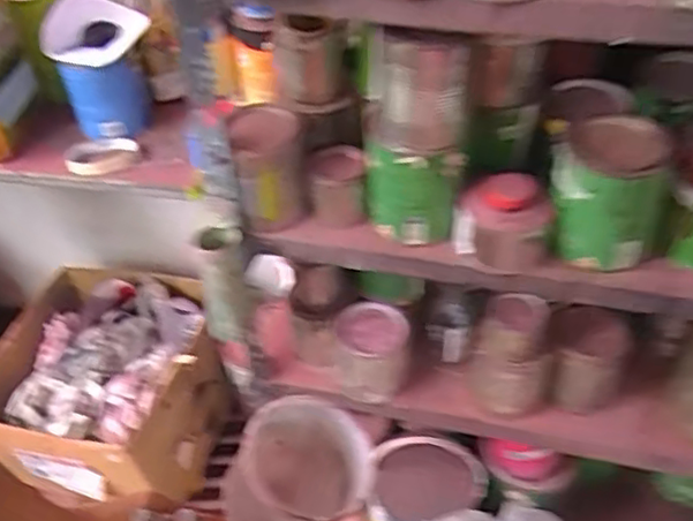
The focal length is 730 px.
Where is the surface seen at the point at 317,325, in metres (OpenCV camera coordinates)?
(-0.040, 0.090, 1.013)

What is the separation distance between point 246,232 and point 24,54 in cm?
52.6

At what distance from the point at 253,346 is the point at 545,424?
414 mm

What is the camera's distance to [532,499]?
3.882 ft

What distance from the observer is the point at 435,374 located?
104.5 cm

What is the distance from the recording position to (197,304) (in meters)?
1.41

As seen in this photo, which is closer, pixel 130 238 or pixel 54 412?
pixel 54 412

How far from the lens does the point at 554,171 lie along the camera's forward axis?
2.446 ft

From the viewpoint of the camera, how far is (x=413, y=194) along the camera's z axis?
774 mm

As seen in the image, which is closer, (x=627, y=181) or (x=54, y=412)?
(x=627, y=181)

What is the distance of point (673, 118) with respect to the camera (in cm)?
78.4

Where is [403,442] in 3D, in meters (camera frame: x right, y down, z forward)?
(0.088, 0.284, 1.145)

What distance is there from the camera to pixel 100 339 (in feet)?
4.40

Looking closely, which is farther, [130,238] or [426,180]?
[130,238]

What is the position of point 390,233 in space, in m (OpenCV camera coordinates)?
(0.049, -0.030, 0.824)

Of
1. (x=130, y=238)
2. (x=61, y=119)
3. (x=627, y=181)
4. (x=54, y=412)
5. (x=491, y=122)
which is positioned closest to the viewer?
(x=627, y=181)

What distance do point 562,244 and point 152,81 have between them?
665mm

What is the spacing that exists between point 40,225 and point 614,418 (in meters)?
1.14

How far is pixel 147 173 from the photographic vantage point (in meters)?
1.02

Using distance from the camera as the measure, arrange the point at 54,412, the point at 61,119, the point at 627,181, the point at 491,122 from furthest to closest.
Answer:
the point at 54,412, the point at 61,119, the point at 491,122, the point at 627,181

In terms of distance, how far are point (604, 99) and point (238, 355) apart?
0.75 m

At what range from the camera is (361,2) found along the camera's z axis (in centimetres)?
60.8

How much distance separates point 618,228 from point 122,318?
982 mm
